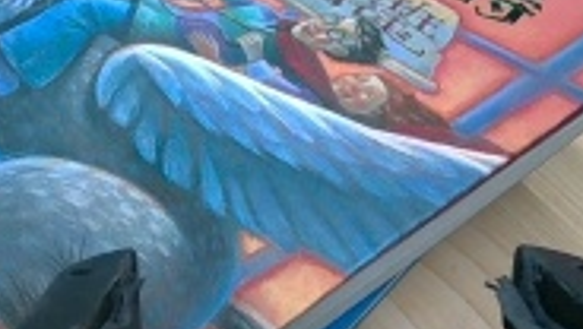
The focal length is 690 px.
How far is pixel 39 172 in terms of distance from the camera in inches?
4.97

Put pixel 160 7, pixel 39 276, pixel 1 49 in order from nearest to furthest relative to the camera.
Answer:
pixel 39 276 < pixel 1 49 < pixel 160 7

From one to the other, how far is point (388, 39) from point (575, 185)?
107 millimetres

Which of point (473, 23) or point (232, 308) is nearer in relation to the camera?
point (232, 308)

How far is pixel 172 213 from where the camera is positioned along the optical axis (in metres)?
0.126

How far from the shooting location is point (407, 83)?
16.3 centimetres

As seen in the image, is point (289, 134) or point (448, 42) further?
point (448, 42)

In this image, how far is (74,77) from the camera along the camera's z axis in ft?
0.476

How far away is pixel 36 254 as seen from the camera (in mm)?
114

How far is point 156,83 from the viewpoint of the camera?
5.88 inches

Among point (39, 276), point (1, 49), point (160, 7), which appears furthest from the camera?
point (160, 7)

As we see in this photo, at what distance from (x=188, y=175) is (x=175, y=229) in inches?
0.54

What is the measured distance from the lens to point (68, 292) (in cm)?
8.0

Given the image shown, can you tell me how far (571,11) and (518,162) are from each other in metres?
0.055

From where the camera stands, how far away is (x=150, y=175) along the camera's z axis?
13.2 centimetres

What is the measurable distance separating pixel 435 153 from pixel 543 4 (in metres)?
0.066

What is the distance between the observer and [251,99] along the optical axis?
15.2cm

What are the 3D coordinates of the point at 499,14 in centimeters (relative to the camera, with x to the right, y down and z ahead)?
(5.3, -3.8, 18.5)

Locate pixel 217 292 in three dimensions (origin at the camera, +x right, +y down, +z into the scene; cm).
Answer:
(-1.3, 2.2, 11.5)

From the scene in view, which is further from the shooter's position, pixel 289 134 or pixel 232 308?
pixel 289 134

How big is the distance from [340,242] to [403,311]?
0.067 meters

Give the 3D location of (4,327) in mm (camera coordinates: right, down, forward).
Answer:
(-45, 25, 104)

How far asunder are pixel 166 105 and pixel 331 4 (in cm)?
5.7
